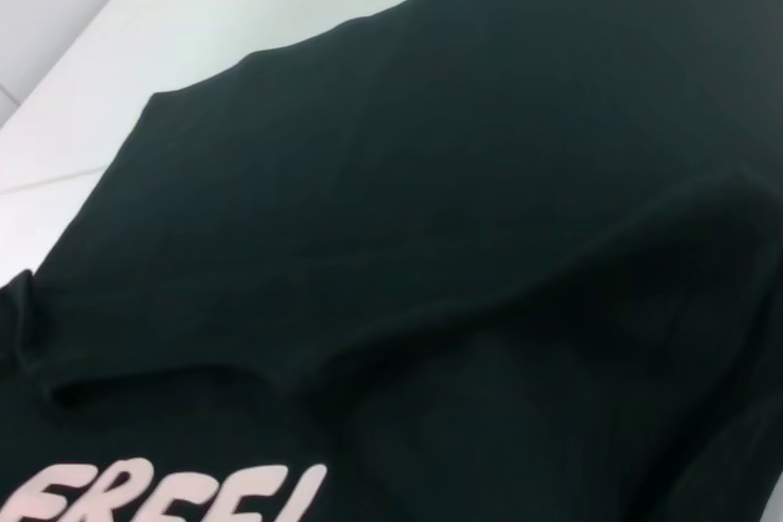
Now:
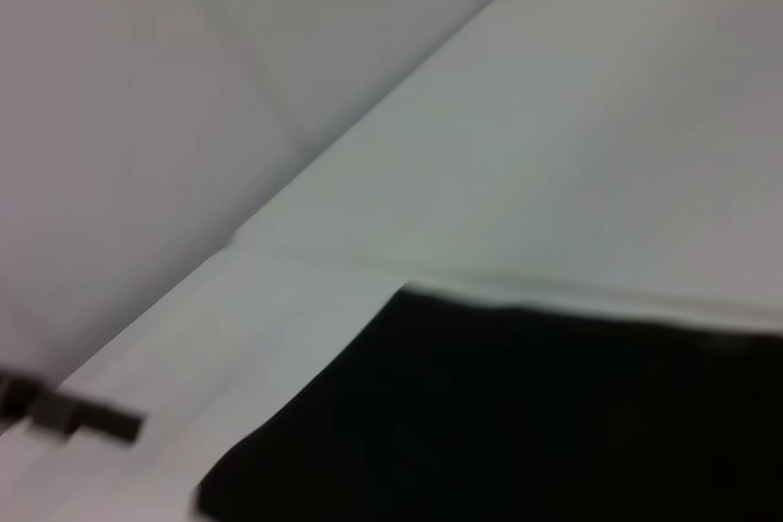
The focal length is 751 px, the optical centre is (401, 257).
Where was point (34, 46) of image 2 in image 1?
out of view
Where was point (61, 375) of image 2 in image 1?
out of view
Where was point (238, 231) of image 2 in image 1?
out of view
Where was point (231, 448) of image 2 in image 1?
out of view
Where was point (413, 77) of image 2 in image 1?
out of view
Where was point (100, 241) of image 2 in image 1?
out of view
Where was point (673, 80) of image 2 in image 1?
out of view
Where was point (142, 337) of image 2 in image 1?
out of view
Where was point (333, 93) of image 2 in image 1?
[35, 23]
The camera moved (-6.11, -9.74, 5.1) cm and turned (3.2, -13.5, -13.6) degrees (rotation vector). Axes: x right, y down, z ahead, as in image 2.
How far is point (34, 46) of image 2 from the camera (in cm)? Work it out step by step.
Match in image 1: out of view, so can't triangulate
Depth ≈ 78.9 cm
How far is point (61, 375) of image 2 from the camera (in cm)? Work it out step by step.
Match in image 1: out of view, so can't triangulate
Depth ≈ 84.9 cm
